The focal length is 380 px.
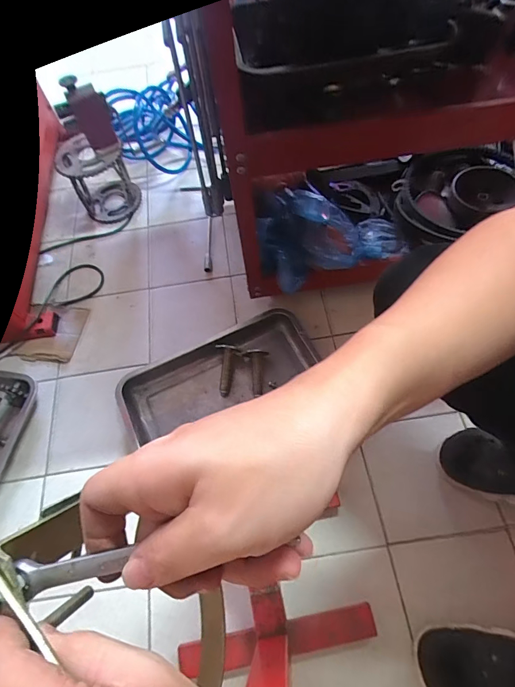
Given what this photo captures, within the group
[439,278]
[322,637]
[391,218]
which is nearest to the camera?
[439,278]

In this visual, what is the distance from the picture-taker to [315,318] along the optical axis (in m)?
0.800

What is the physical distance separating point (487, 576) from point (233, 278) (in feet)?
2.344

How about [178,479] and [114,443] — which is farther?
[114,443]

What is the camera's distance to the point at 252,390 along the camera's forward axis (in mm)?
755

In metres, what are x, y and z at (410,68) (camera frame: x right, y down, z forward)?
(0.214, -0.386, 0.528)

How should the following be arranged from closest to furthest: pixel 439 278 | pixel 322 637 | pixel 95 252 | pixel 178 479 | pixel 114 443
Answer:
pixel 178 479 → pixel 439 278 → pixel 322 637 → pixel 114 443 → pixel 95 252

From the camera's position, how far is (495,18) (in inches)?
20.36

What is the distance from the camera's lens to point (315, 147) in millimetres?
553

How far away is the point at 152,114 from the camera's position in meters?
0.938

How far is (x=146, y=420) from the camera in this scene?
727mm

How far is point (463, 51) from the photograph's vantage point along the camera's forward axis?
0.513 m

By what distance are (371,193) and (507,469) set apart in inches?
23.49

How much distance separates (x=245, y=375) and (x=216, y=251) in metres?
0.310

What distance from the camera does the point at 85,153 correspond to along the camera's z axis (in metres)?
0.813

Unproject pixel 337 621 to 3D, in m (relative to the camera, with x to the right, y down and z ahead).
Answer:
(0.116, 0.405, 0.548)

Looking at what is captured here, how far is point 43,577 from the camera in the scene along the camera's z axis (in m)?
0.168

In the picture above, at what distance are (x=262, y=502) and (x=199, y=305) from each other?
722mm

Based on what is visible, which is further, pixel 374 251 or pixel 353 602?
pixel 374 251

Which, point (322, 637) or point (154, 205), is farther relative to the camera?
point (154, 205)

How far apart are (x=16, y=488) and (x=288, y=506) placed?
0.731m

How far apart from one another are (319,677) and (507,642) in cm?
26.2

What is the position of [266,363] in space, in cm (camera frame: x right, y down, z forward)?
(2.0, 4.2, 77.7)
